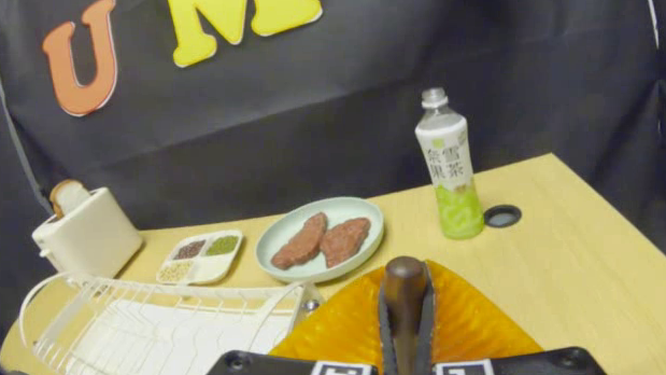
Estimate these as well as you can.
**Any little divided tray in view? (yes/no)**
yes

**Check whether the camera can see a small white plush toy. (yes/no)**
no

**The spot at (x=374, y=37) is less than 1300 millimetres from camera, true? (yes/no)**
yes

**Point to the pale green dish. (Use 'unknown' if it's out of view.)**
(x=268, y=242)

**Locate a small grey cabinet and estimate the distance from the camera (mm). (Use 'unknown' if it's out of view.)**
unknown

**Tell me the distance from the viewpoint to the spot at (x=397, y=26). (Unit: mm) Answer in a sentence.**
Along the camera's viewing axis, the spot at (x=397, y=26) is 585 millimetres out.

